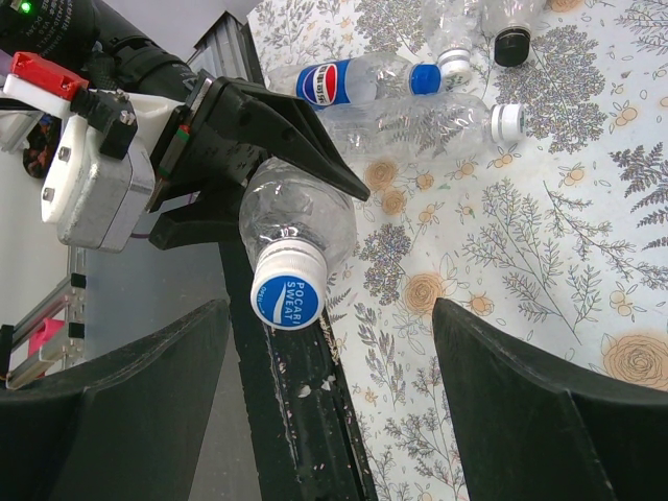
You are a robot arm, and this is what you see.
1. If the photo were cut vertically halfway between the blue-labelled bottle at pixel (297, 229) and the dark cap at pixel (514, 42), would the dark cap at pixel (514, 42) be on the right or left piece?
Right.
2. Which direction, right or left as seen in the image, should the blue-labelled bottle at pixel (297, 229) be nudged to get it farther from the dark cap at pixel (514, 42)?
Left.
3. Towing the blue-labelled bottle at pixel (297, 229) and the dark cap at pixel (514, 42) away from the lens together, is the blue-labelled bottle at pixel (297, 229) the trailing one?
Yes.
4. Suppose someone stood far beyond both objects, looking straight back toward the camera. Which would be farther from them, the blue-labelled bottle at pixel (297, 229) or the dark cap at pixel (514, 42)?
The blue-labelled bottle.
